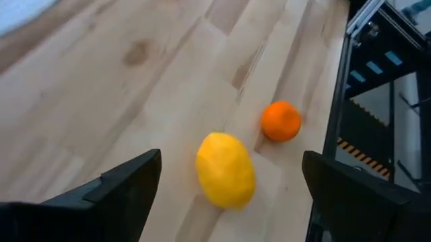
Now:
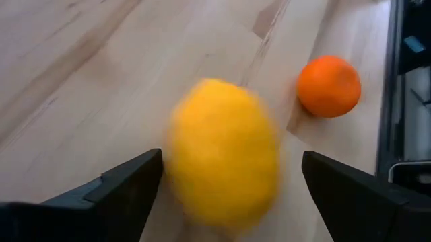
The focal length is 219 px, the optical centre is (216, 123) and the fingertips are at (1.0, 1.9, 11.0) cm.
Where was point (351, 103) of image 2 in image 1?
[293, 133]
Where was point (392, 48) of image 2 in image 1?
[340, 80]
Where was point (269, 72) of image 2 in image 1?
[243, 113]
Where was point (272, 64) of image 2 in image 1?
[245, 106]
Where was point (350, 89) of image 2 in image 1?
[292, 124]
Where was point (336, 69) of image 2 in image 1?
[283, 112]
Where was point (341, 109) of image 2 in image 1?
[287, 137]
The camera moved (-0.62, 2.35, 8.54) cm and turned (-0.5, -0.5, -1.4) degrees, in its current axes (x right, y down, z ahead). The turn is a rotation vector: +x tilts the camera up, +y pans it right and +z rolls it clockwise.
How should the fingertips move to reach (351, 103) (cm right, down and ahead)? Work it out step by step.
Same point in image 1: (293, 133)
Lens distortion: small
Corrected for the turn = (293, 133) rotated by (0.5, 0.5, 1.4) degrees = (295, 133)
Parallax in x = 295 - 351 = -56 px
Pixels from centre = 295 - 216 = 79 px
Depth = (focal length * move right - pixels from centre * move ahead) / parallax = (219 * (-0.62) - 79 * 8.54) / (-56) = (-135.78 - 674.66) / (-56) = -810.44 / (-56) = 14.5 cm
Right of the camera = (x - centre x) * depth / focal length = (351 - 216) * 14.5 / 219 = 8.9 cm
Down from the camera = (y - centre y) * depth / focal length = (103 - 123) * 14.5 / 219 = -1.3 cm
From the fingertips = (right, down, depth) - fingertips = (8.9, -1.3, 14.5) - (1.0, 1.9, 11.0) = (7.9, -3.2, 3.5) cm
Would the fingertips close on that exact spot? no
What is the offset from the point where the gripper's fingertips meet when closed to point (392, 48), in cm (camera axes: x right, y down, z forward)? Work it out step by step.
Same point in image 1: (340, 80)
Lens distortion: small
Corrected for the turn = (340, 80) rotated by (0.5, 0.5, 1.4) degrees = (344, 81)
Parallax in x = 344 - 392 = -48 px
Pixels from centre = 344 - 216 = 128 px
Depth = (focal length * move right - pixels from centre * move ahead) / parallax = (219 * (-0.62) - 128 * 8.54) / (-48) = (-135.78 - 1093.12) / (-48) = -1228.9 / (-48) = 25.6 cm
Right of the camera ~ 20.8 cm
Down from the camera ~ -8.9 cm
From the fingertips = (right, down, depth) - fingertips = (20.8, -8.9, 25.6) - (1.0, 1.9, 11.0) = (19.8, -10.8, 14.6) cm
Would the fingertips close on that exact spot? no
